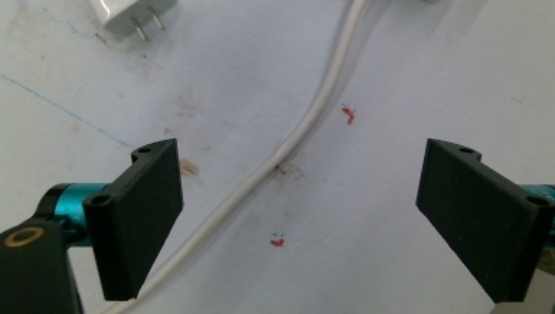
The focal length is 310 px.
Seen from the camera, pixel x=423, y=298 lies at a depth of 214 mm.
As for the charger near x=130, y=5 and pixel x=218, y=271, the farther away is pixel x=218, y=271.
Ranking pixel x=433, y=247 and pixel x=95, y=196 by depth, the farther comes out as pixel x=433, y=247.
Along the camera's viewing axis, pixel x=289, y=16 is 198 mm out.
Looking through the camera, pixel x=48, y=12 is about 210 mm away.
Judging by eye, pixel x=227, y=147 is 211 mm from the camera.
The vector from pixel x=433, y=247 to the charger near x=130, y=5 has a length of 241 mm.
